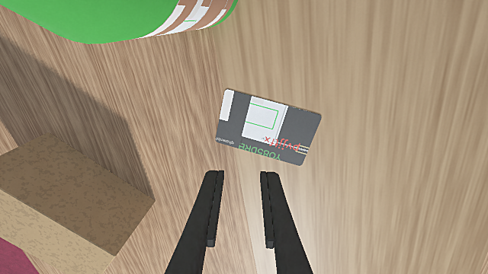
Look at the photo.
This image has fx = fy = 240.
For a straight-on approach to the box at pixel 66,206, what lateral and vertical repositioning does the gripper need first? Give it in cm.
16.2 cm to the left; 9.5 cm down
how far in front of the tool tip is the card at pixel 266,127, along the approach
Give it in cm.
11.3 cm
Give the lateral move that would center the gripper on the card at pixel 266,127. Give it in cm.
2.0 cm to the right
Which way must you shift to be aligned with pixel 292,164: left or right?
Right
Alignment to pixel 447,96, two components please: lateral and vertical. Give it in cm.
15.4 cm to the right; 0.8 cm up
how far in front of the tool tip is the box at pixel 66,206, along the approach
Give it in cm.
8.4 cm
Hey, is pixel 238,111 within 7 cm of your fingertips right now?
No
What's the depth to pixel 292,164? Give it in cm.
23.2 cm
